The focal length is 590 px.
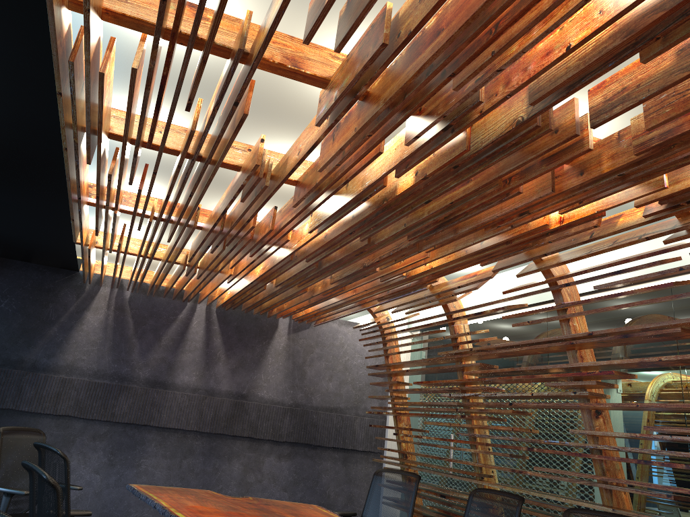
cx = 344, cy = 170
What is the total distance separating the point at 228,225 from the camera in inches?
197

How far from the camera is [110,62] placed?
115 inches

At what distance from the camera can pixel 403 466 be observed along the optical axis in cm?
673

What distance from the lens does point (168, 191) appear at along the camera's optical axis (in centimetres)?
417

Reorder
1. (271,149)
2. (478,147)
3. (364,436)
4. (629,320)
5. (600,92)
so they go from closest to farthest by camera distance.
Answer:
(600,92), (478,147), (271,149), (629,320), (364,436)

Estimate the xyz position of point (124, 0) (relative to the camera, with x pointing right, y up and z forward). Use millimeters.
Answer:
(-992, 763, 2656)

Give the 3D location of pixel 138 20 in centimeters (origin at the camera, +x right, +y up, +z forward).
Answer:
(-93, 67, 266)

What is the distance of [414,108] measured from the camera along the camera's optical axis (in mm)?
2741

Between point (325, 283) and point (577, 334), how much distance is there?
117 inches

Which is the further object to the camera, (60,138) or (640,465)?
(640,465)

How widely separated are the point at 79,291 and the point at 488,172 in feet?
21.3

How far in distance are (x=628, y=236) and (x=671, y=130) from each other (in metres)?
1.44

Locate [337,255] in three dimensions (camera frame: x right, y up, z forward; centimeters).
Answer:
(-6, -77, 535)

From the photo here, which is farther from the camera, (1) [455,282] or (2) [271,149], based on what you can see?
(1) [455,282]

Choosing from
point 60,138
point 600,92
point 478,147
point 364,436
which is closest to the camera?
point 600,92

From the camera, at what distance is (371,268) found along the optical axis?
17.9ft

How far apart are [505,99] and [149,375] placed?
6.97 metres

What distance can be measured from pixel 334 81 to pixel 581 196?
1.67 meters

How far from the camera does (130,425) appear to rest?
7.62 metres

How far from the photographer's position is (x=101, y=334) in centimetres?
785

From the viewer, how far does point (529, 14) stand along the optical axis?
6.99ft

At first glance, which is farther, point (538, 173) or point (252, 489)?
point (252, 489)

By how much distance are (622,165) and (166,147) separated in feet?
9.05
